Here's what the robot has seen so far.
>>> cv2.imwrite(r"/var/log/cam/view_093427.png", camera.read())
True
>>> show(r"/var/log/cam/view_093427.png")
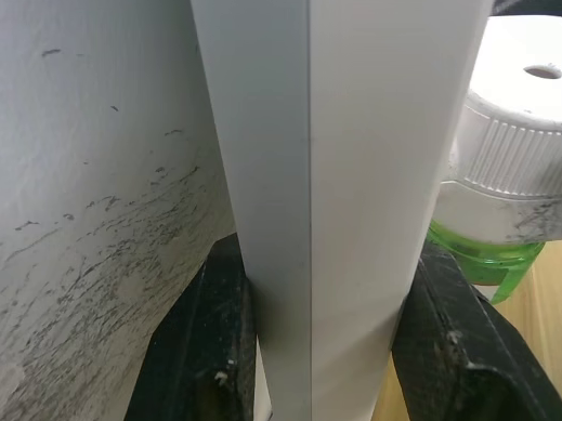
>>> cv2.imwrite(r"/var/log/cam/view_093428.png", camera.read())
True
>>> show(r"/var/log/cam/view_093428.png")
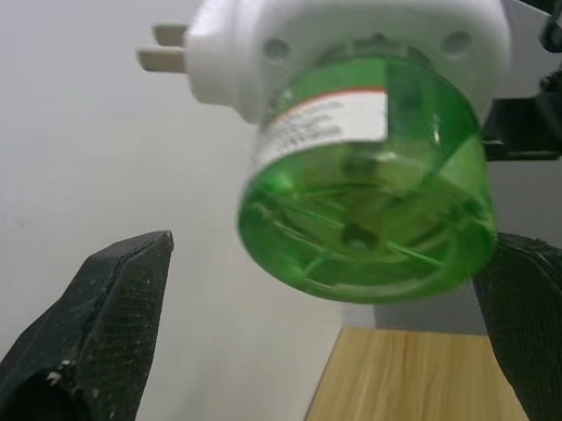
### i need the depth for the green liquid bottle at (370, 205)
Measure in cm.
approx. 7cm

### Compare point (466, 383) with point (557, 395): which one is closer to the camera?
point (557, 395)

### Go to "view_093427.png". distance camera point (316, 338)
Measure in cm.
approx. 8cm

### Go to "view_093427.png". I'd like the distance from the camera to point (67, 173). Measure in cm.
approx. 7cm

